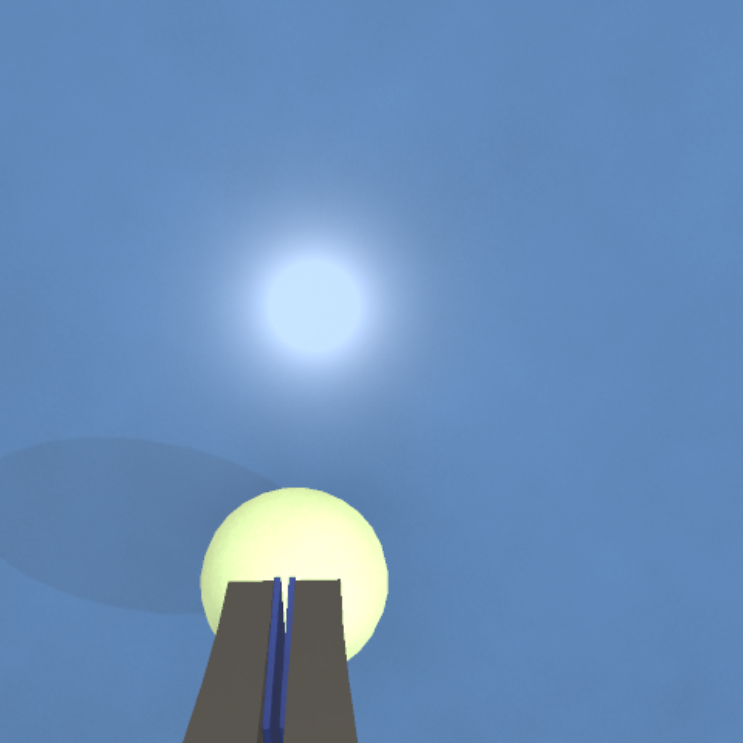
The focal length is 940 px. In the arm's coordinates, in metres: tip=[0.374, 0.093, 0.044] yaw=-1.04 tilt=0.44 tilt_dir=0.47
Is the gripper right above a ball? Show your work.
Ball: at (302, 550)
Where the gripper would land: (300, 463)
Gap right in the image ≈ 0.001 m
Gap up in the image ≈ -0.010 m
Image right, in the arm's axes = (cos(yaw), sin(yaw)) = (cos(-1.04), sin(-1.04)) = (0.506, -0.862)
Image up, in the arm's axes = (-sin(yaw), cos(yaw)) = (0.862, 0.506)
Move = gap right × image right + gap up × image up = 0.001 × (0.506, -0.862) + (-0.010) × (0.862, 0.506) = (-0.008, -0.006) m
Goal = tip + move = (0.374, 0.093) + (-0.008, -0.006) = (0.366, 0.087) m
Length of the move = √((-0.008)² + (-0.006)²) = 0.010 m
Lined up (within 0.02 m)? 0.010 < 0.02, so yes
